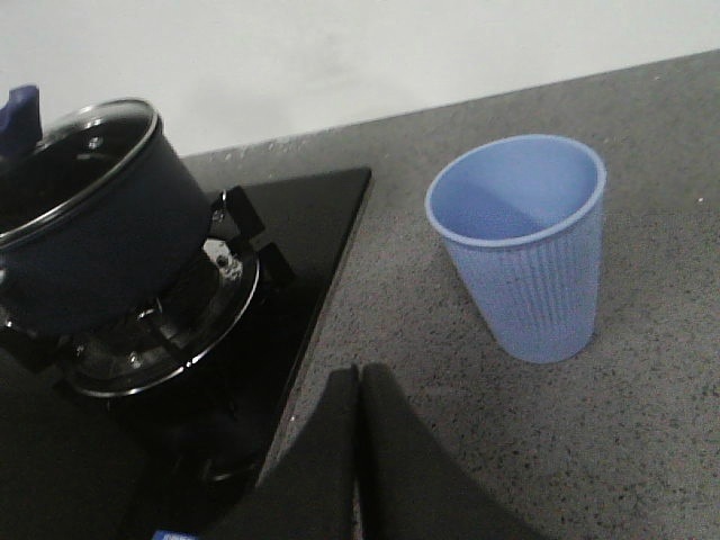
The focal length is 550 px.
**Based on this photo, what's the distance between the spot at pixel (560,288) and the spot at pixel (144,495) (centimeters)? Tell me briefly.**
26.7 cm or so.

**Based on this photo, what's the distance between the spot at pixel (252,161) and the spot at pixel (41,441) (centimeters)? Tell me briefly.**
34.1 cm or so.

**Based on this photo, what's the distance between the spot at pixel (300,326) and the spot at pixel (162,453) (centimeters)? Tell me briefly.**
11.8 cm or so.

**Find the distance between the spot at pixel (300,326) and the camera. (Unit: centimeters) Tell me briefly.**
Depth: 39.2 cm.

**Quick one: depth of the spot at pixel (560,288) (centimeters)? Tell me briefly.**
Depth: 25.5 cm.

